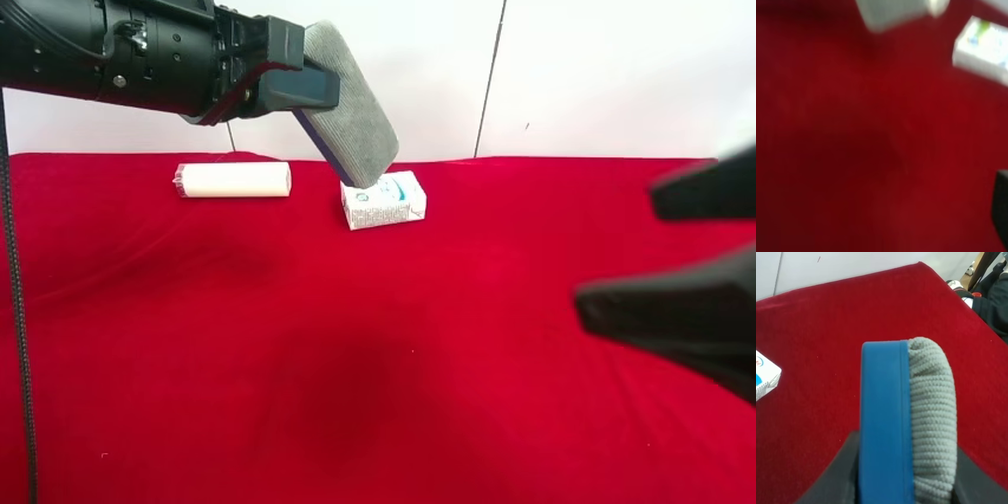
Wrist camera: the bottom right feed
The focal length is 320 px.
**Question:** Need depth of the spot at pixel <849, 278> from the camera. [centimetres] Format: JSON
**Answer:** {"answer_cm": 65.7}

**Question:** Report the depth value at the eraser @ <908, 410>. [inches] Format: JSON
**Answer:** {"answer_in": 3.4}

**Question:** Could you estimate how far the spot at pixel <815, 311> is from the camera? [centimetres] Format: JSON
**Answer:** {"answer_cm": 56.0}

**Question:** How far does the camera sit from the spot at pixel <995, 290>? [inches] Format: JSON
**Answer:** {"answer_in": 41.4}

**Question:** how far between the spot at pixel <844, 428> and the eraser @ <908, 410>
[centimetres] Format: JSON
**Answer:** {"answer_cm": 37.3}

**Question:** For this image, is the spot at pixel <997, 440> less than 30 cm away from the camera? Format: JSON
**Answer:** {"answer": false}

